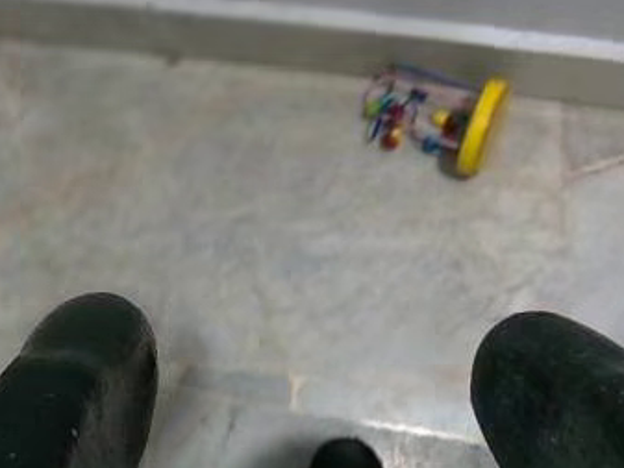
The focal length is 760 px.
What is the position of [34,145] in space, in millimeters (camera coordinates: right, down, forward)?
(-271, -87, 718)

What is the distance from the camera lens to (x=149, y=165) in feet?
2.347

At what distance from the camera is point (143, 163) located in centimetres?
71.6

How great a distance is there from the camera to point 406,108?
0.718m

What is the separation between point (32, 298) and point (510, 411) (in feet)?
2.137

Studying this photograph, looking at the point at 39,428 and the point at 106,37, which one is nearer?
the point at 39,428

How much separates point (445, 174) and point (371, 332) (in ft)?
0.542

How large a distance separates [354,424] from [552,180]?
0.294 m

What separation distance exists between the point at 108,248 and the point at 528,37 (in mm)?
417

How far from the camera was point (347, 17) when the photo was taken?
0.656m

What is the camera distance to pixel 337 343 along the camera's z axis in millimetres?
679

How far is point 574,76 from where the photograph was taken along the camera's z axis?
0.689m

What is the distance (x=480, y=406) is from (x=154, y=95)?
0.672m

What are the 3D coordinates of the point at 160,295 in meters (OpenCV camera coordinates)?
(-0.141, 0.057, 0.685)

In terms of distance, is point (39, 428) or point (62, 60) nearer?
point (39, 428)

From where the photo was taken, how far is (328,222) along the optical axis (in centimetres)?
70.6

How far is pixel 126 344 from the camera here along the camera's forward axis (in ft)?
0.283

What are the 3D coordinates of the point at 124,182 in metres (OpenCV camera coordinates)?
(-0.179, -0.049, 0.711)

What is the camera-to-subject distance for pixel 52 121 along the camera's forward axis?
0.725m

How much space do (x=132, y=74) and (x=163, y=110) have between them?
1.95 inches
